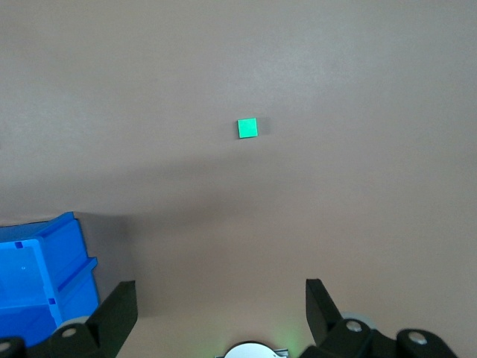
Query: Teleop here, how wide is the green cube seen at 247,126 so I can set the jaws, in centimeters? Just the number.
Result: 3.7
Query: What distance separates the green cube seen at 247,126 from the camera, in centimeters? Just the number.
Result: 56.7
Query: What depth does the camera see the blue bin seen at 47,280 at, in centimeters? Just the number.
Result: 51.9
